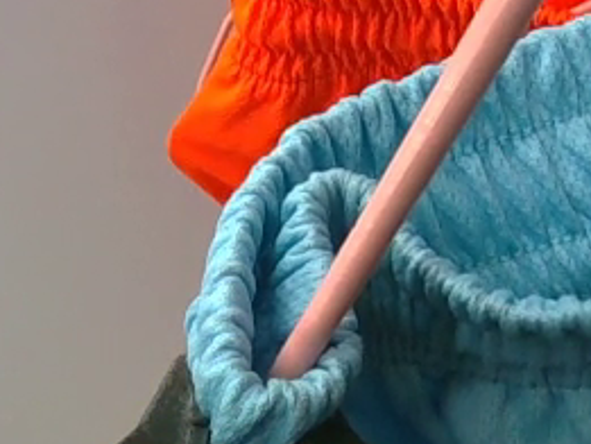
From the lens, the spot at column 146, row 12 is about 53.4 centimeters away.
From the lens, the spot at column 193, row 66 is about 55.9 centimeters away.
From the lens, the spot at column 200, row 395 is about 10.8 centimeters away.
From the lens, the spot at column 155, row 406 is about 11.7 centimeters away.
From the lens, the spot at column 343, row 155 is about 15.0 centimeters away.
